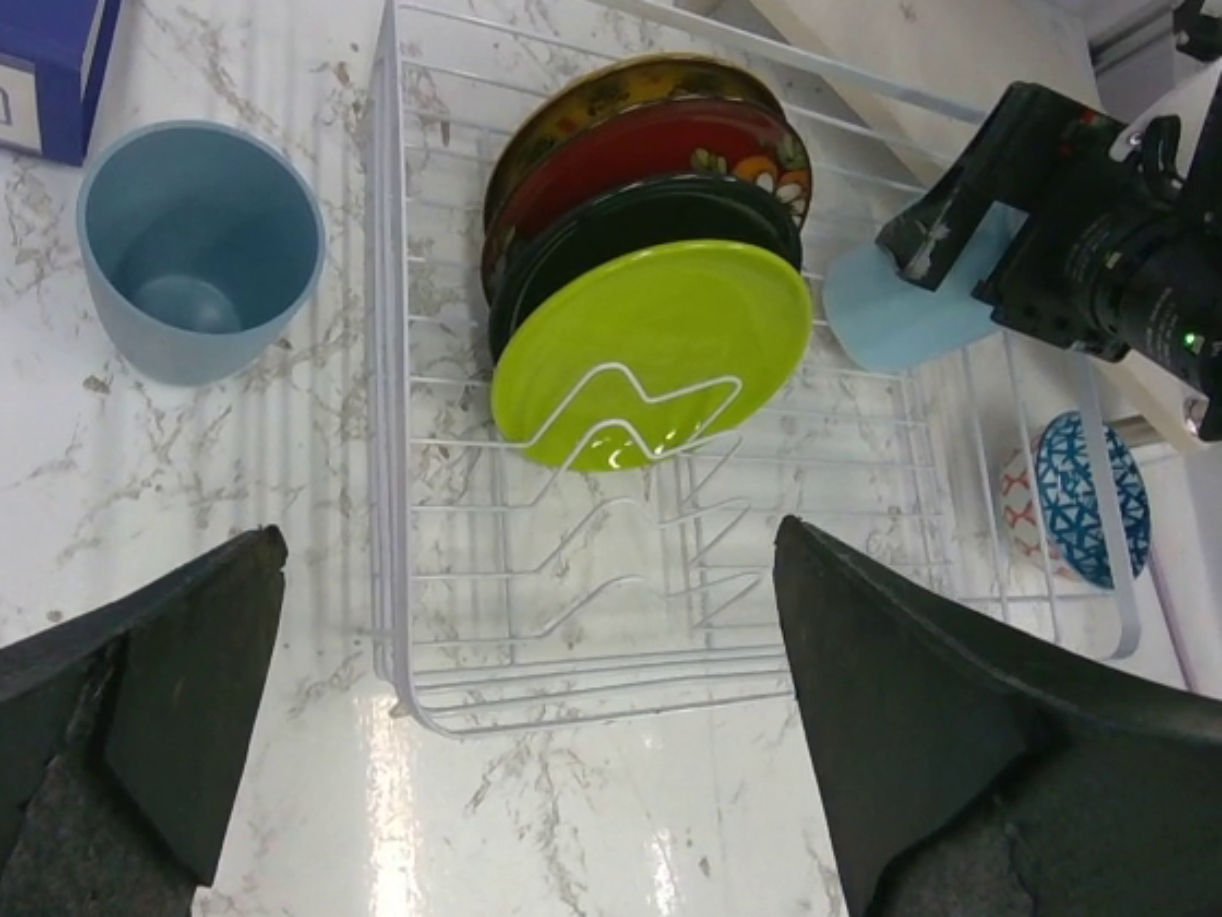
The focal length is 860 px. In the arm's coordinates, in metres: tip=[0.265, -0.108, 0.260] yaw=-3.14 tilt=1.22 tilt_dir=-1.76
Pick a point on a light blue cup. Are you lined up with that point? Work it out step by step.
Light blue cup: pixel (201, 230)
Going straight down, the gripper lands at: (272, 636)
Offset right in the image ≈ -0.050 m
Offset up in the image ≈ 0.159 m
Image right, in the arm's axes = (cos(yaw), sin(yaw)) = (cos(-3.14), sin(-3.14)) = (-1.000, -0.002)
Image up, in the arm's axes = (-sin(yaw), cos(yaw)) = (0.002, -1.000)
Move = offset right × image right + offset up × image up = -0.050 × (-1.000, -0.002) + 0.159 × (0.002, -1.000) = (0.050, -0.159) m
Goal = tip + move = (0.265, -0.108) + (0.050, -0.159) = (0.315, -0.267) m
Length of the move = √(0.050² + (-0.159)²) = 0.167 m
Lined up (within 0.02 m)? 0.167 ≥ 0.02, so no
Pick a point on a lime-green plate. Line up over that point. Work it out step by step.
Lime-green plate: pixel (677, 337)
Going straight down, the gripper lands at: (272, 636)
Offset right in the image ≈ 0.142 m
Offset up in the image ≈ 0.124 m
Image right, in the arm's axes = (cos(yaw), sin(yaw)) = (cos(-3.14), sin(-3.14)) = (-1.000, -0.002)
Image up, in the arm's axes = (-sin(yaw), cos(yaw)) = (0.002, -1.000)
Move = offset right × image right + offset up × image up = 0.142 × (-1.000, -0.002) + 0.124 × (0.002, -1.000) = (-0.142, -0.124) m
Goal = tip + move = (0.265, -0.108) + (-0.142, -0.124) = (0.123, -0.232) m
Length of the move = √((-0.142)² + (-0.124)²) = 0.189 m
Already lined up (within 0.02 m)? 0.189 ≥ 0.02, so no
